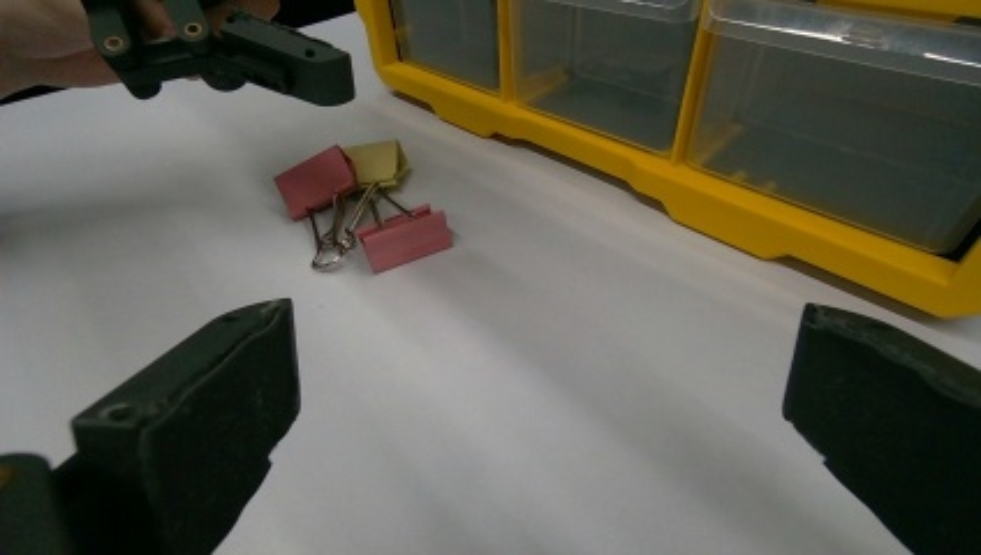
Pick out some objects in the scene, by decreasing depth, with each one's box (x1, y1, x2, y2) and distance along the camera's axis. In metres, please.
1. pink binder clip: [275, 146, 359, 220]; 0.276 m
2. pink binder clip: [356, 190, 451, 273]; 0.245 m
3. yellow storage organizer: [356, 0, 981, 317]; 0.198 m

